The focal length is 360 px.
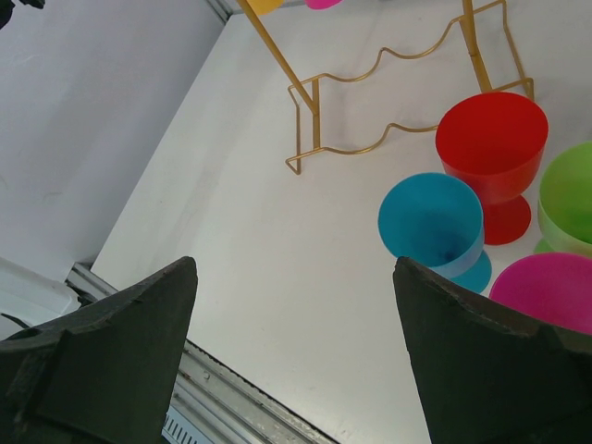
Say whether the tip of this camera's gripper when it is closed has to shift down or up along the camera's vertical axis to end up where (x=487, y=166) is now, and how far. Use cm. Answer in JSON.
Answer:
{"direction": "up", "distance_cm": 6.6}

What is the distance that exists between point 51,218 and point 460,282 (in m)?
0.791

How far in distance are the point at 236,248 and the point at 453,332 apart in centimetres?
52.6

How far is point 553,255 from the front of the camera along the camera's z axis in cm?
24.0

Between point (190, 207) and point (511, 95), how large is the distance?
1.842 ft

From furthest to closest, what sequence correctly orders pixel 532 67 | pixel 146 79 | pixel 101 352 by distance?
pixel 146 79
pixel 532 67
pixel 101 352

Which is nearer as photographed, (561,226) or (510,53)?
(561,226)

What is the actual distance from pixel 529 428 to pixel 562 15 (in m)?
0.607

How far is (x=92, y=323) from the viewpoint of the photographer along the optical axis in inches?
3.17

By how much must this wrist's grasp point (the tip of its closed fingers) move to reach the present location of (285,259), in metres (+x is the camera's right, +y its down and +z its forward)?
(-0.019, 0.040, 0.395)

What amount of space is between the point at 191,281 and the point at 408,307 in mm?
82

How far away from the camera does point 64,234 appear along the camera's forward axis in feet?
2.574

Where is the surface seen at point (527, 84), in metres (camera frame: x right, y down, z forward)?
(0.296, -0.178, 0.463)

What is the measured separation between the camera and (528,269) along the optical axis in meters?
0.247

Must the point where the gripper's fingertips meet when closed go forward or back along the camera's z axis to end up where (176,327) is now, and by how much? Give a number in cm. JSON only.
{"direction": "back", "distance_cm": 2.8}

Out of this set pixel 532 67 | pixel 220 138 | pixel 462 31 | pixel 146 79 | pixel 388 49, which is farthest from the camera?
pixel 146 79

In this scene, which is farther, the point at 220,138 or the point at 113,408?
the point at 220,138

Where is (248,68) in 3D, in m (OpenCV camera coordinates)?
(-0.110, -0.333, 0.783)

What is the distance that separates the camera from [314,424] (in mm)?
434

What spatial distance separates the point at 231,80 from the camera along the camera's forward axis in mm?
797

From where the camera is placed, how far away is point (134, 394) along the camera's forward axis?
92mm

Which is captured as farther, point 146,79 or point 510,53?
point 146,79

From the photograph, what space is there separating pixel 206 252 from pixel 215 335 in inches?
5.72

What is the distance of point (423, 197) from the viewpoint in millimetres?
333

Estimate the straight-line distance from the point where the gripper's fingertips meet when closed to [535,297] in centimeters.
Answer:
19.6

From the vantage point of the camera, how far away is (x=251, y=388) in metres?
0.490

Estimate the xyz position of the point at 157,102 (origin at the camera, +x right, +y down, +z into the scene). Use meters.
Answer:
(-0.345, -0.292, 0.877)
